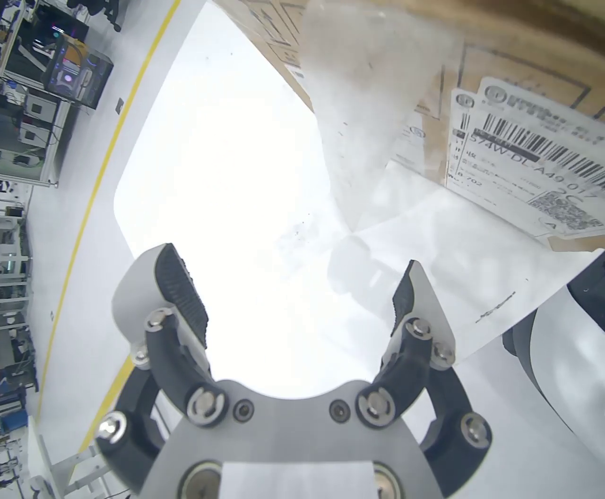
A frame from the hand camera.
(1) Which one is less deep in the scene, pixel [220, 64] or pixel [83, 299]?
Solution: pixel [220, 64]
(2) Which one is less deep in the scene, pixel [183, 80] or pixel [121, 18]?
Solution: pixel [183, 80]
(3) Which one is less deep in the scene, pixel [121, 245] or pixel [251, 169]?
Solution: pixel [251, 169]
(4) Estimate depth: pixel [220, 34].
Solution: roughly 322 mm
(5) Please compute the straight-line distance between pixel [220, 34] and pixel [183, 80].
Solution: roughly 94 mm
(6) how far is pixel [251, 169] from pixel [121, 18] in real life
Solution: roughly 3084 mm
